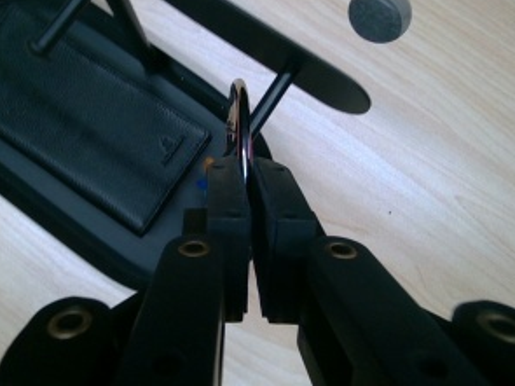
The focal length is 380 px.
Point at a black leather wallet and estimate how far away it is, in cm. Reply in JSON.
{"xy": [81, 105], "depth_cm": 30.3}
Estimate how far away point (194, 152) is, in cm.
29.3
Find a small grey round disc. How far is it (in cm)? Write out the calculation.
Pixel: (379, 13)
Edges: (348, 13), (411, 13)
Size in the image = 411 − 348 = 63 px
Real size ≈ 5.0 cm
Depth = focal length × real size / size in the image = 380 × 5.0 / 63 = 30.2 cm
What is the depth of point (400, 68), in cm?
29.8
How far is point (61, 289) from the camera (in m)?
0.297
